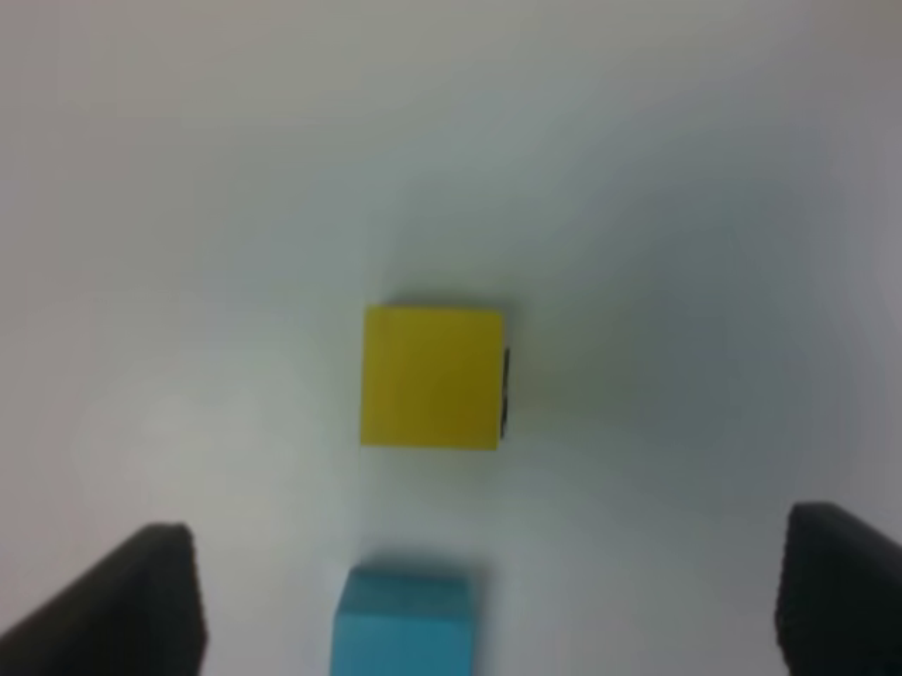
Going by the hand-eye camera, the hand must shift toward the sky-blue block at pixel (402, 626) down.
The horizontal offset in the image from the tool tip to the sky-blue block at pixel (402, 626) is 0.6 in left.
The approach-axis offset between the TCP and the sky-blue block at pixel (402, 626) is 3.8 in.
